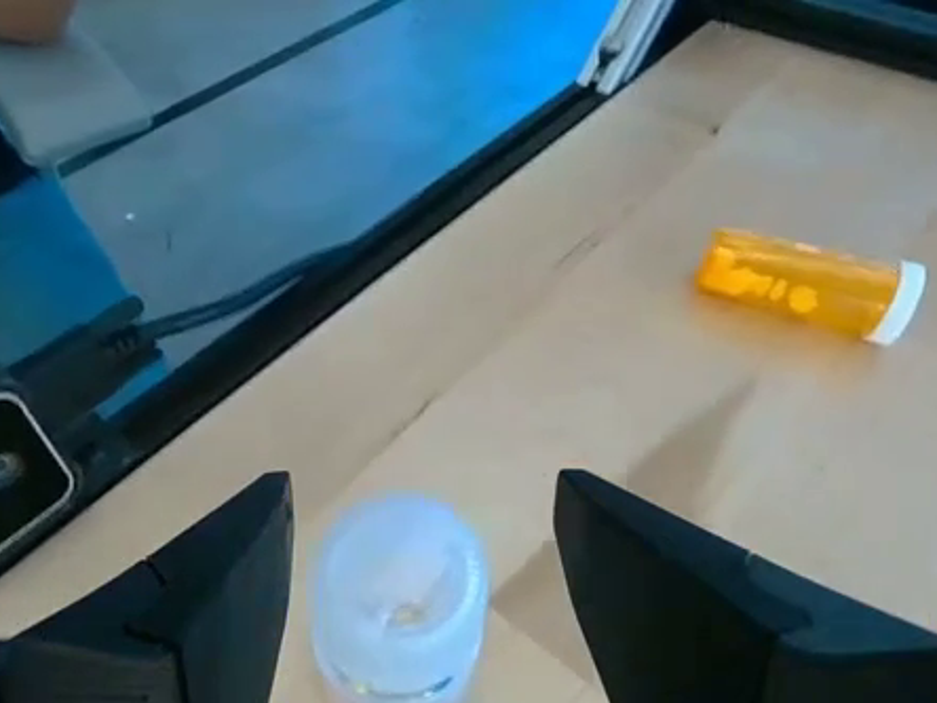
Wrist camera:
The gripper backs away from the orange bottle by moving to the left.
To line up with the white cap near 908,296, the gripper should sidestep right.
